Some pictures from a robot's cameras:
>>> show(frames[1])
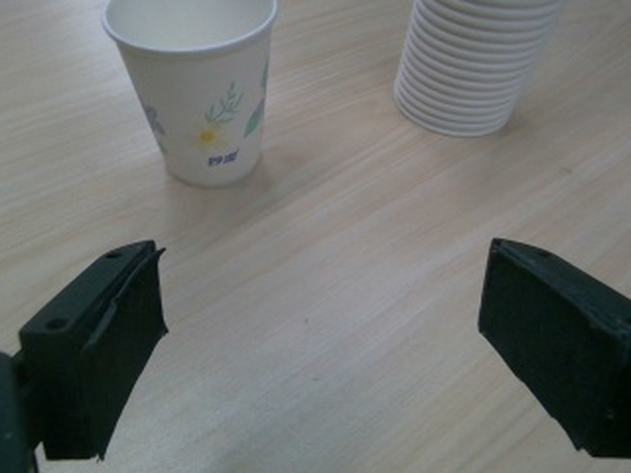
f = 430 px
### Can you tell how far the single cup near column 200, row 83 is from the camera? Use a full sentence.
The single cup near column 200, row 83 lies at roughly 6.5 in from the camera.

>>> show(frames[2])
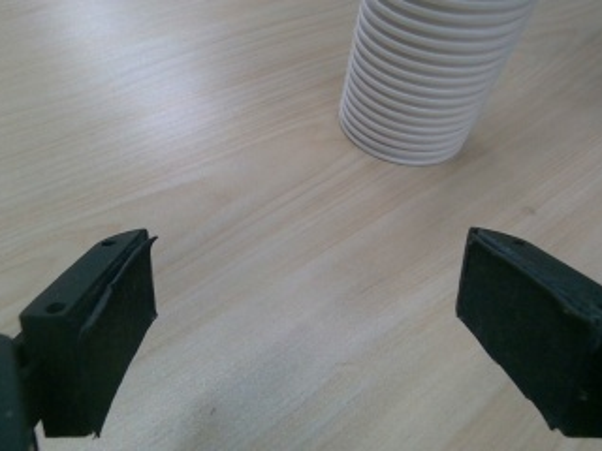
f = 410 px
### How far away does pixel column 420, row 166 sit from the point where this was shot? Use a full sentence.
Measured from the camera, pixel column 420, row 166 is 8.7 in away.

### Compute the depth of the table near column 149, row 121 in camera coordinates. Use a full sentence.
The table near column 149, row 121 appears at a camera distance of 8.9 in.

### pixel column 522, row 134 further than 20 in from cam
No.

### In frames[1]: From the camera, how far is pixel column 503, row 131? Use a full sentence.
The z-distance from the camera to pixel column 503, row 131 is 10.5 in.

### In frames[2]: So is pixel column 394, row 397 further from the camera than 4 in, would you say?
Yes.

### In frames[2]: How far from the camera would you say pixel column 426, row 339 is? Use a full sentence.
In camera coordinates, pixel column 426, row 339 has a depth of 6.4 in.

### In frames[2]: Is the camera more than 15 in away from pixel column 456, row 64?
No.

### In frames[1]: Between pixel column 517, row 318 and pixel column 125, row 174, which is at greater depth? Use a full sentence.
Comparing pixel column 125, row 174 and pixel column 517, row 318, the more distant object is pixel column 125, row 174.

